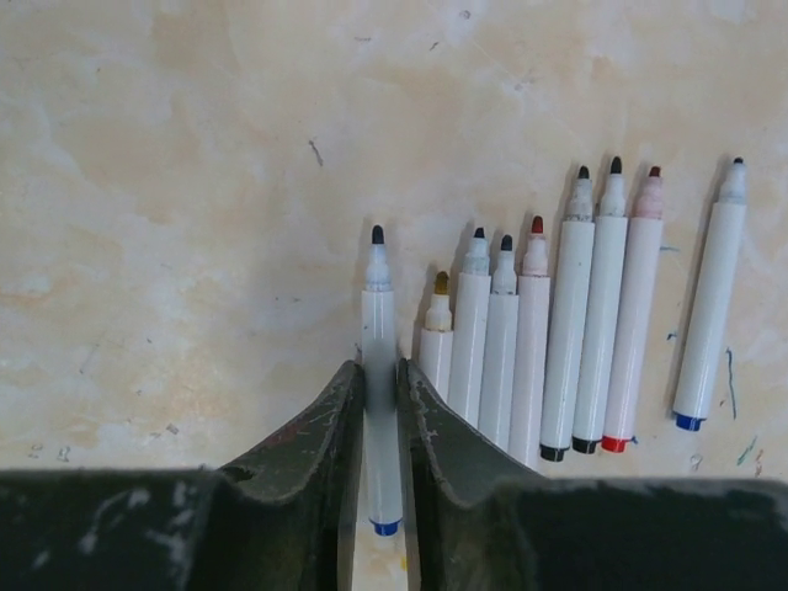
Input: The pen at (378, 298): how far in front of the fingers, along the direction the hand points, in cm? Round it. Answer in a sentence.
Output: Measured along the approach axis, the fingertips are short of the pen at (378, 298) by 1 cm.
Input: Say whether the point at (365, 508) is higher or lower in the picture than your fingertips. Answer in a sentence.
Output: In the picture, the point at (365, 508) appears lower than the fingertips.
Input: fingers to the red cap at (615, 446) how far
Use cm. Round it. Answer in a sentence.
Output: The Euclidean distance from the gripper fingertips to the red cap at (615, 446) is 8 cm.
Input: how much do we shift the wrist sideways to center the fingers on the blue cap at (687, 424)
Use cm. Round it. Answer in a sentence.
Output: Lining my fingers up with the blue cap at (687, 424) takes a sideways move of 10 cm to the right.
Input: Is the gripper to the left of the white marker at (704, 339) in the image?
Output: yep
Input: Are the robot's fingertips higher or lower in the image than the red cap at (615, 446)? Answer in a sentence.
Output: In the image, the robot's fingertips appear higher than the red cap at (615, 446).
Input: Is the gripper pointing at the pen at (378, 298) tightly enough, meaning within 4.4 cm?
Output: yep
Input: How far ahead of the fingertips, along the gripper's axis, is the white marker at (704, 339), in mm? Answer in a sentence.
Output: The forward offset of the white marker at (704, 339) from the gripper's fingertips along the tool axis is 15 mm.
